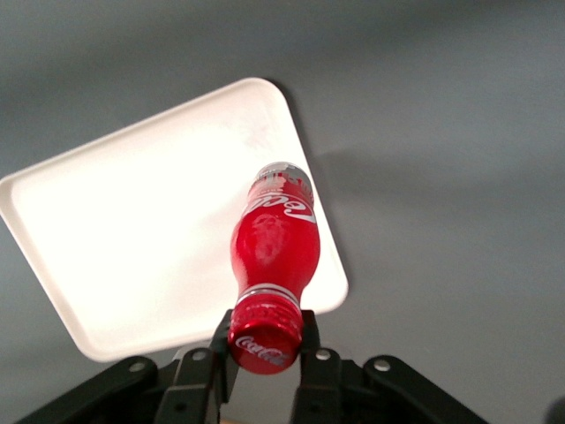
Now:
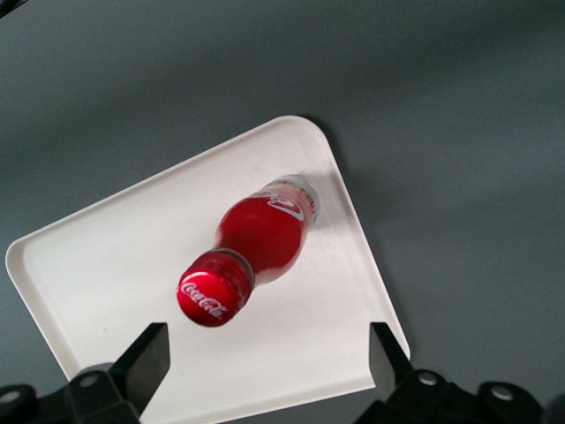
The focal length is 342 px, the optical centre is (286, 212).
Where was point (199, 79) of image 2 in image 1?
[178, 39]
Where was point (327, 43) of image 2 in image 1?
[291, 16]
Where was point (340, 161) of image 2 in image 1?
[297, 120]
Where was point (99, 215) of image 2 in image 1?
[84, 159]
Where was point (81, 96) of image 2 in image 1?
[68, 47]
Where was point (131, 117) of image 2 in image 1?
[114, 69]
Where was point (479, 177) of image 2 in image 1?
[411, 141]
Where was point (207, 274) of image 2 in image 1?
moved
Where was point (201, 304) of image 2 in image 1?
moved
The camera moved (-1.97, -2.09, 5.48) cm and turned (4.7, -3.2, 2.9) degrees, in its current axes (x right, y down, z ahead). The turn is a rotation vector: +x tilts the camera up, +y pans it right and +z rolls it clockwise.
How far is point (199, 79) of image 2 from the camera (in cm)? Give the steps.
Same point in image 1: (178, 39)
Lens distortion: small
Corrected for the turn = (178, 39) rotated by (-4.7, 3.2, -2.9) degrees = (195, 80)
Disparity in x = 195 - 199 = -4 px, too small to triangulate
Depth ≈ 29.4 cm
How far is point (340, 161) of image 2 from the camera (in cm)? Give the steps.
Same point in image 1: (297, 120)
Lens distortion: small
Corrected for the turn = (297, 120) rotated by (-4.7, 3.2, -2.9) degrees = (312, 148)
Disparity in x = 312 - 340 = -28 px
Pixels from centre = 312 - 286 = 26 px
Depth = (focal length · move right - pixels from centre · move ahead) / disparity = (342 · (-1.97) - 26 · 5.48) / (-28) = (-673.74 - 142.48) / (-28) = -816.22 / (-28) = 29.2 cm
